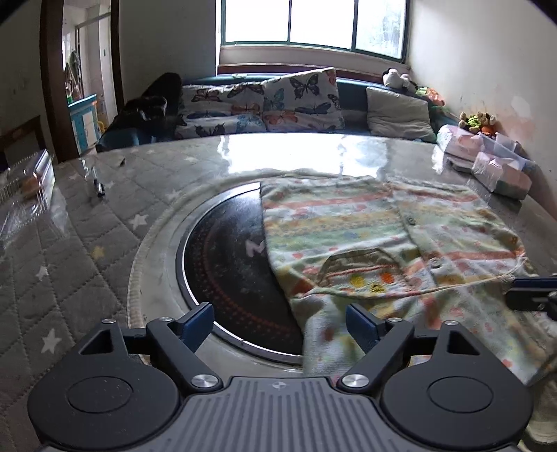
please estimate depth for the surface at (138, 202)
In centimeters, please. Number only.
28.3

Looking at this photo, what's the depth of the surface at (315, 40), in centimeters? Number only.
204.1

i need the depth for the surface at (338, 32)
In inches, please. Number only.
78.3

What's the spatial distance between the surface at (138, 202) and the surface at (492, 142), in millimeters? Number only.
1952

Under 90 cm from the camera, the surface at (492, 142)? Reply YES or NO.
NO

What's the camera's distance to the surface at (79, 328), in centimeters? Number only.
14.7

